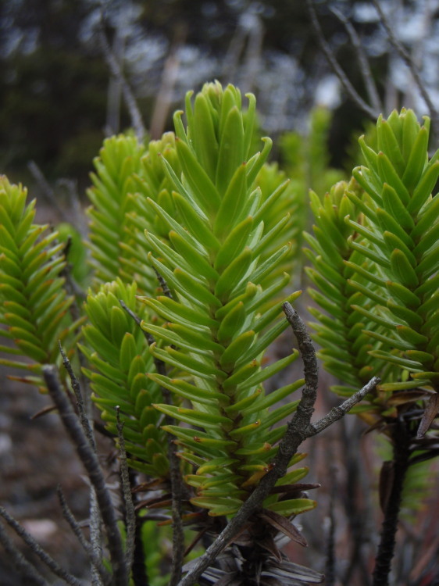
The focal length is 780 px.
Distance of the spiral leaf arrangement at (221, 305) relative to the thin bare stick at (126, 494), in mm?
About 54 mm

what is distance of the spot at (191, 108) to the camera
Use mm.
About 201 mm

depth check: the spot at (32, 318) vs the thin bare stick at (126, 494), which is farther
The spot at (32, 318)

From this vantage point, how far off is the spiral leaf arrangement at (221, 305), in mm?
About 204 mm

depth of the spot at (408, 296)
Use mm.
About 209 mm

